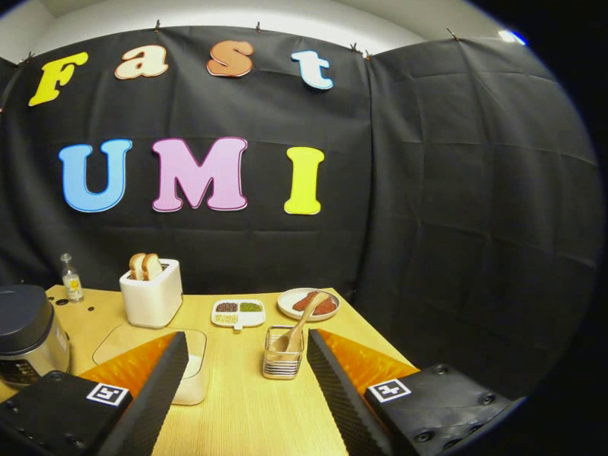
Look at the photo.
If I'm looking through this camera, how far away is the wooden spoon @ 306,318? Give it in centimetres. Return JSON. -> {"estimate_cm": 48.5}
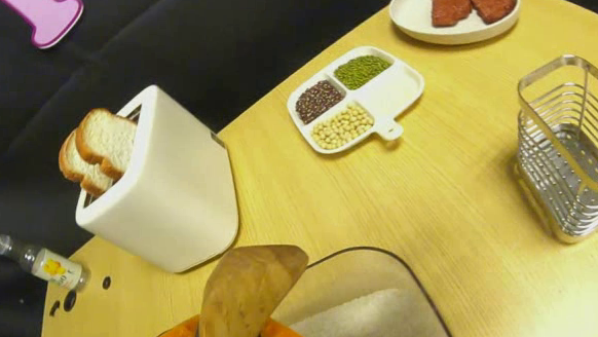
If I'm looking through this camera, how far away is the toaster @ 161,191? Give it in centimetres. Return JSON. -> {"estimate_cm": 29.5}
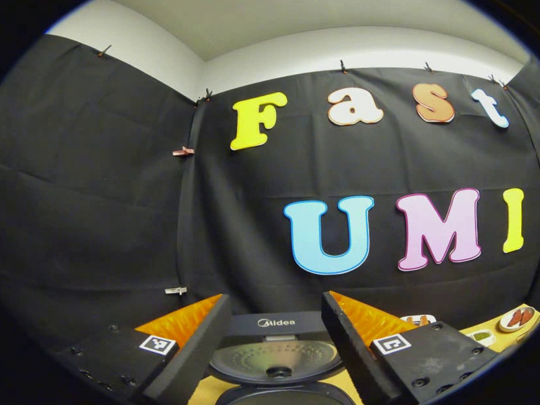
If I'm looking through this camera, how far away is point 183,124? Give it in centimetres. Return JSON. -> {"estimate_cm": 100.3}
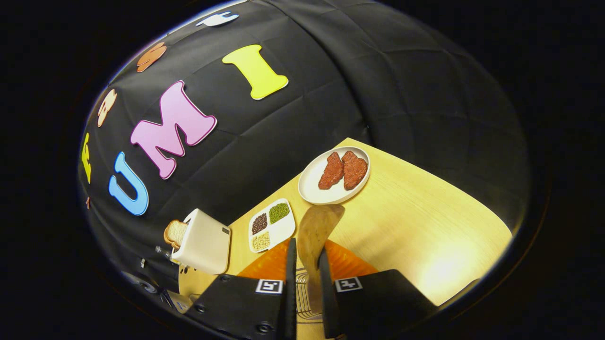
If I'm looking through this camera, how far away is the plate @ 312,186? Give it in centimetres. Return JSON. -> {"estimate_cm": 41.9}
